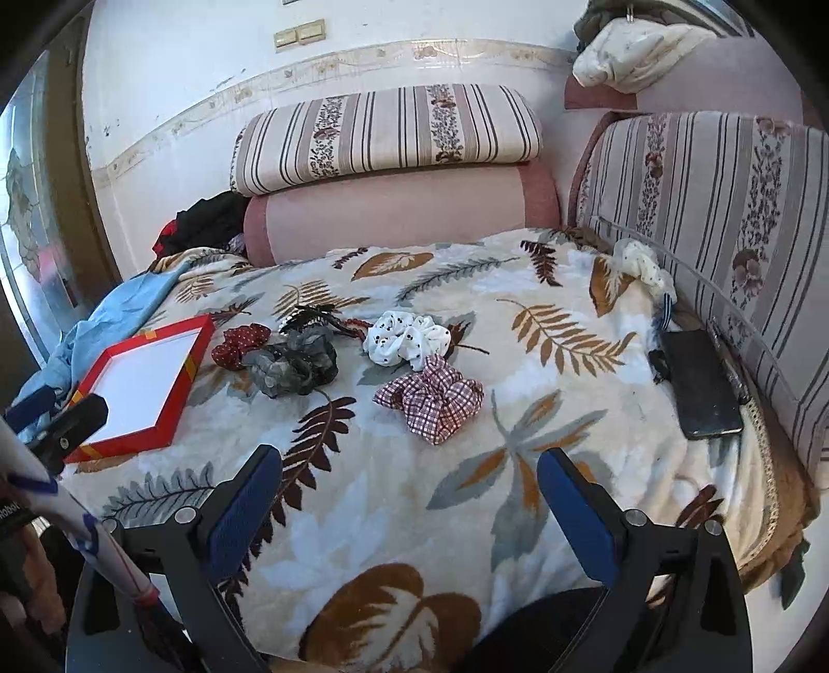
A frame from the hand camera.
Can the hand, opened 0.09m, get around the checked scrunchie? True or false?
Answer: True
How far off is the checked scrunchie from whoever took this picture (metres)?
Answer: I'd say 0.255m.
